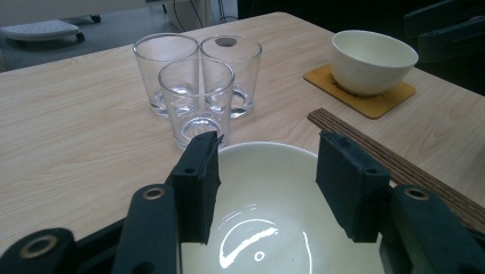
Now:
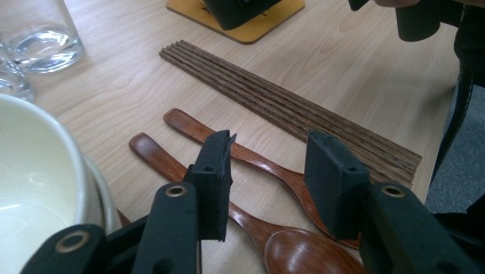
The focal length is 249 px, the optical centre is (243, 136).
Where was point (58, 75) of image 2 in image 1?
[239, 121]
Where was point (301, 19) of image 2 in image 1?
[413, 104]
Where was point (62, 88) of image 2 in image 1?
[244, 131]
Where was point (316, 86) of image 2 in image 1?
[435, 164]
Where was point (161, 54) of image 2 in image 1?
[309, 117]
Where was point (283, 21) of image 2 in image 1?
[399, 103]
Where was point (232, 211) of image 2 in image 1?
hidden
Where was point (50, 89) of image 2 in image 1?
[237, 130]
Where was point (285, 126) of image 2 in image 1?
hidden
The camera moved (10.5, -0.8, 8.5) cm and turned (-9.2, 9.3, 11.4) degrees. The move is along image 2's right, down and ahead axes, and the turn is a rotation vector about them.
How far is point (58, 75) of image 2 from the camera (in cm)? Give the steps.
In image 1: (239, 121)
Lens distortion: small
Corrected for the turn = (239, 121) rotated by (9.2, -9.3, -11.4) degrees = (191, 85)
Shift in x = 191 − 58 = 133 px
Pixels from centre = 191 − 243 = -52 px
Depth = (focal length × move right − pixels from centre × move ahead) ÷ shift = (249 × 10.5 − (-52) × 8.5) ÷ 133 = (2614.5 − (-442)) ÷ 133 = 3056.5 ÷ 133 = 23.0 cm
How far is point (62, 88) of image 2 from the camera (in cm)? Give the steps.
In image 1: (244, 131)
Lens distortion: small
Corrected for the turn = (244, 131) rotated by (9.2, -9.3, -11.4) degrees = (198, 94)
Shift in x = 198 − 62 = 136 px
Pixels from centre = 198 − 243 = -45 px
Depth = (focal length × move right − pixels from centre × move ahead) ÷ shift = (249 × 10.5 − (-45) × 8.5) ÷ 136 = (2614.5 − (-382.5)) ÷ 136 = 2997 ÷ 136 = 22.0 cm
